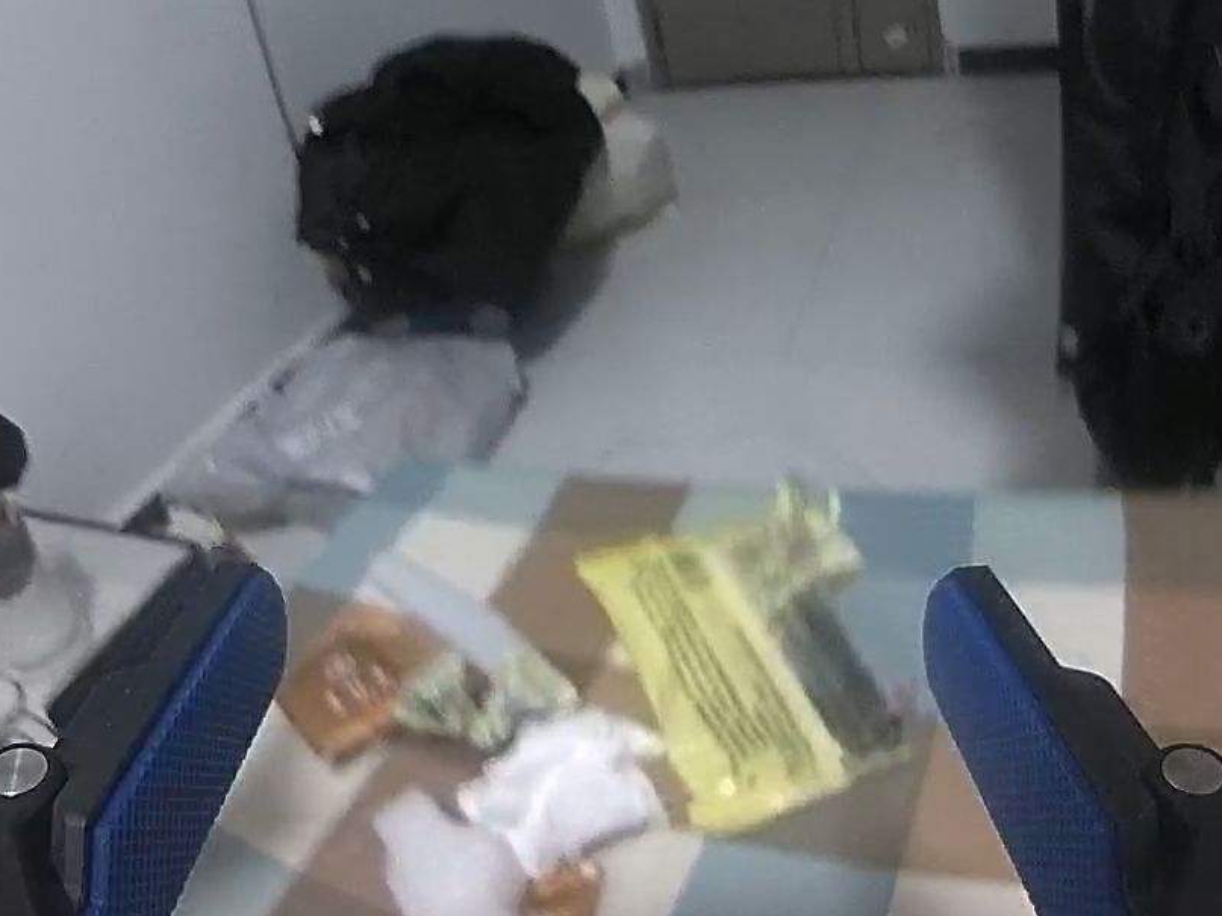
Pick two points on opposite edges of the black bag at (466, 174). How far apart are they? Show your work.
Physical span ≈ 41.4 cm
Edges: (299, 185), (589, 167)
Span in the image = √((589 − 299)² + (185 − 167)²) = 291 px
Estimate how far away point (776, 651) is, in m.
0.29
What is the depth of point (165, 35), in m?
1.14
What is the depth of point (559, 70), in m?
1.43
